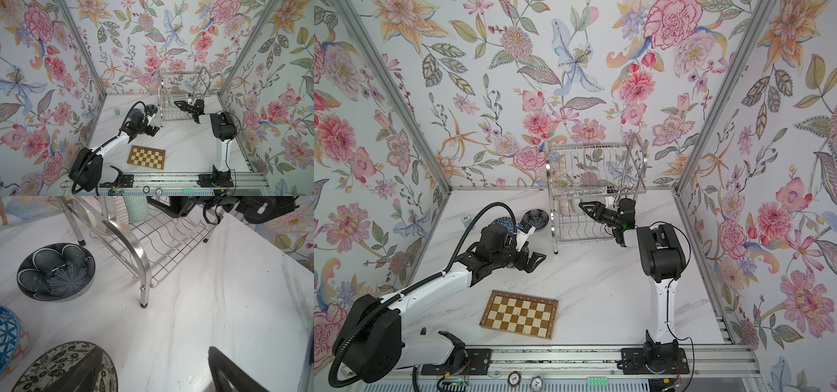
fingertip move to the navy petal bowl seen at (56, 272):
8.0 inches left; 0.7 inches up; 6.3 inches forward.
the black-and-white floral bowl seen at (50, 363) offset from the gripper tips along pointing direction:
1.4 inches.
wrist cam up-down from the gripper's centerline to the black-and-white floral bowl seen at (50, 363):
2.6 inches down.
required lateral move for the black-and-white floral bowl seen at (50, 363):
Left.
